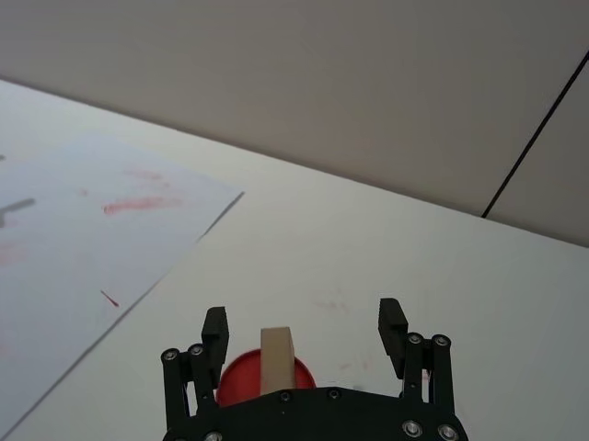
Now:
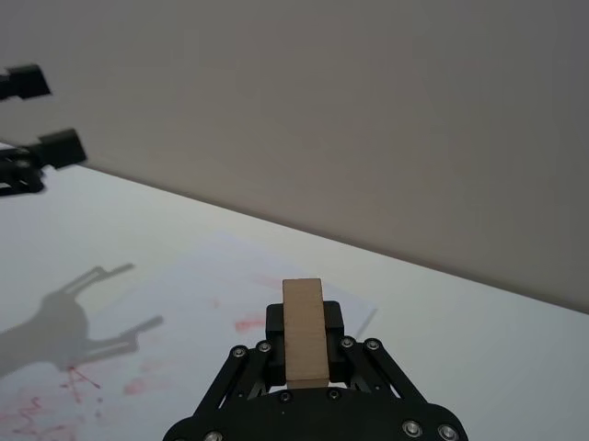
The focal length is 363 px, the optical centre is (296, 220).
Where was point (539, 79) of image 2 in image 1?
out of view
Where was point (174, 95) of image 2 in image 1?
out of view
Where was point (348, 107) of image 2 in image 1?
out of view
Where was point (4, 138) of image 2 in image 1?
out of view
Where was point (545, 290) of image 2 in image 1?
[409, 183]
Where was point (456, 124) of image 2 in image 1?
[328, 18]
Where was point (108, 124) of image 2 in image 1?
out of view
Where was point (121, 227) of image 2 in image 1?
out of view
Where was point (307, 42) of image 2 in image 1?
out of view
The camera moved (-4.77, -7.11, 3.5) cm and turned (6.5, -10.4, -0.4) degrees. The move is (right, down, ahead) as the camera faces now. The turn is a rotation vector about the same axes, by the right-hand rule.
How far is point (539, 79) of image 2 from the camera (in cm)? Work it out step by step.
In image 1: out of view, so can't triangulate
Depth ≈ 28.6 cm
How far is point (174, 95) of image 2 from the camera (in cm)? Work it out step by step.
In image 1: out of view, so can't triangulate
Depth ≈ 44.1 cm
